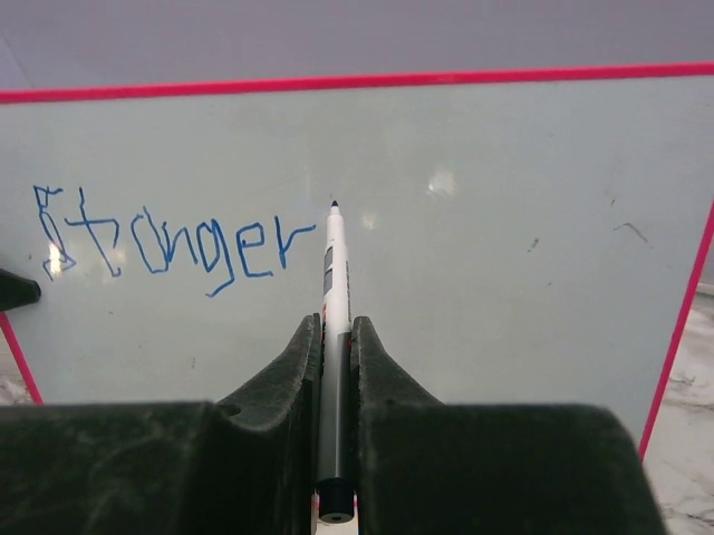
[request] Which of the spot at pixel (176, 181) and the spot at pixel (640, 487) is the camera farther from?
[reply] The spot at pixel (176, 181)
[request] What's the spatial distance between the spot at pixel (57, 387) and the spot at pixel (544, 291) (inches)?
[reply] 12.4 inches
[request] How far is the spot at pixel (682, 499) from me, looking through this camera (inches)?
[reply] 13.6 inches
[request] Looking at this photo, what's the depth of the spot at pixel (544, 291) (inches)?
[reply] 10.4 inches
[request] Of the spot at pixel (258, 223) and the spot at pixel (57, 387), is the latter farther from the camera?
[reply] Yes
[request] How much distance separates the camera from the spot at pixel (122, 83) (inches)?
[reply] 22.3 inches
